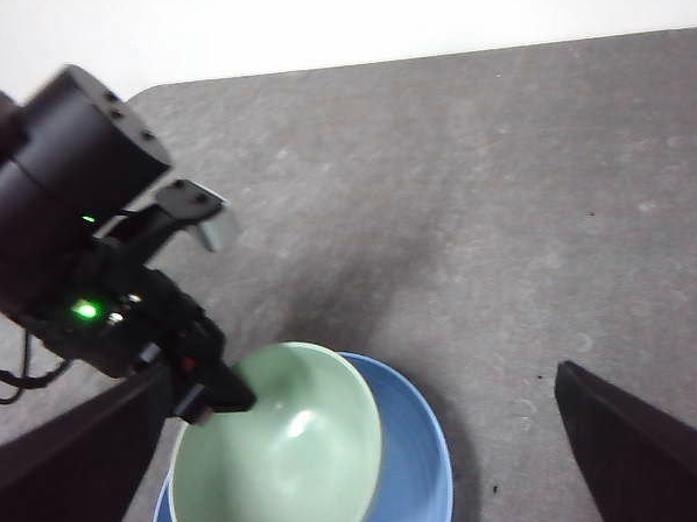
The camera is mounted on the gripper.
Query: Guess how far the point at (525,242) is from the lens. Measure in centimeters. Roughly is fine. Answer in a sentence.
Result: The point at (525,242) is at a depth of 43 centimeters.
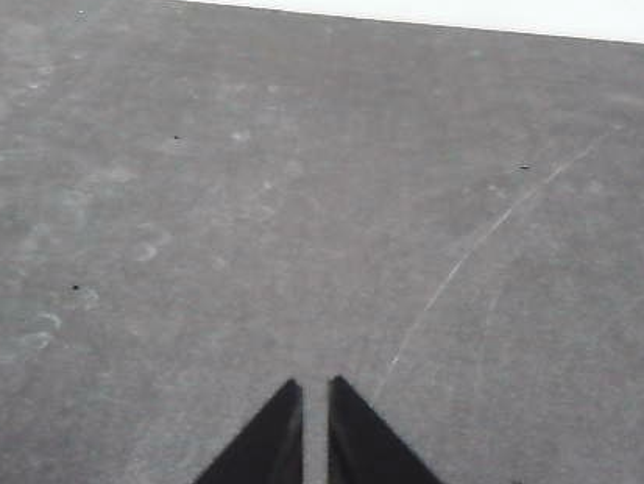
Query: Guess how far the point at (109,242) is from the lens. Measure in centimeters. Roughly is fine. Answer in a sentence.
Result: The point at (109,242) is at a depth of 35 centimeters.
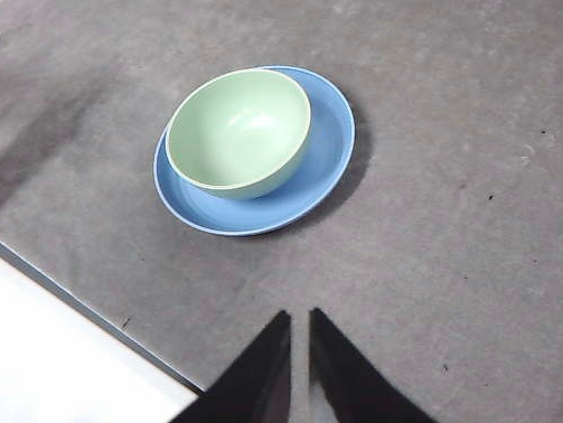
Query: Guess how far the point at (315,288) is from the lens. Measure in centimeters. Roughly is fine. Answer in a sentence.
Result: The point at (315,288) is at a depth of 42 centimeters.
